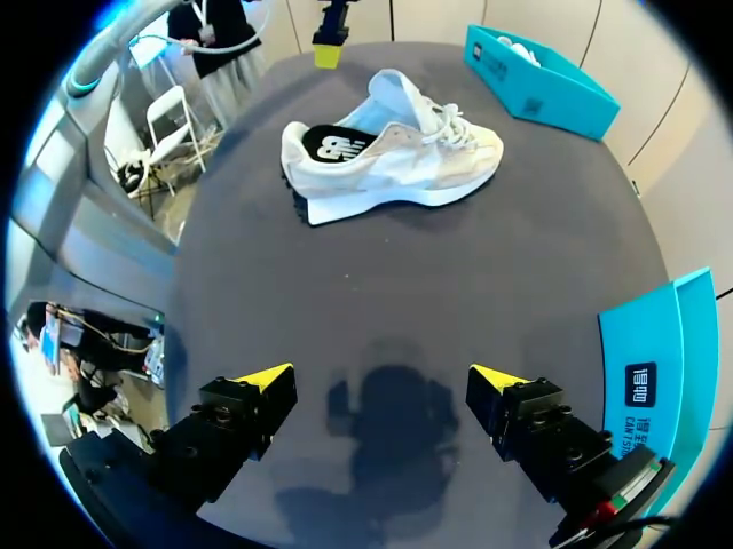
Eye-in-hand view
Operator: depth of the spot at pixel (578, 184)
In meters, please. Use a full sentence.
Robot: The camera sees the spot at pixel (578, 184) at a depth of 0.302 metres.
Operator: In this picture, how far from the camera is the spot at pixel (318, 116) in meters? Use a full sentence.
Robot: The spot at pixel (318, 116) is at a depth of 0.377 metres.
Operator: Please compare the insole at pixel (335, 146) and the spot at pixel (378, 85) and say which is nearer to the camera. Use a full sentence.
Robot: Of the insole at pixel (335, 146) and the spot at pixel (378, 85), the one in front from the camera's view is the spot at pixel (378, 85).
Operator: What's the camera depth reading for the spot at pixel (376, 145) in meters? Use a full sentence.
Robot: The spot at pixel (376, 145) is at a depth of 0.203 metres.
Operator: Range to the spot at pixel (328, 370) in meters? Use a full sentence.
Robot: In this image, the depth of the spot at pixel (328, 370) is roughly 0.237 metres.
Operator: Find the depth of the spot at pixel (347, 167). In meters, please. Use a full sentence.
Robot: The spot at pixel (347, 167) has a depth from the camera of 0.218 metres.
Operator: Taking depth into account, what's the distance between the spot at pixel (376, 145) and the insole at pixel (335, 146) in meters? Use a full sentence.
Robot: The actual distance between the spot at pixel (376, 145) and the insole at pixel (335, 146) is close to 0.063 metres.
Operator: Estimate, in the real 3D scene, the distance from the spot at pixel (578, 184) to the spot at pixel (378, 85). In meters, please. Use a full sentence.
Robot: The actual distance between the spot at pixel (578, 184) and the spot at pixel (378, 85) is close to 0.380 metres.
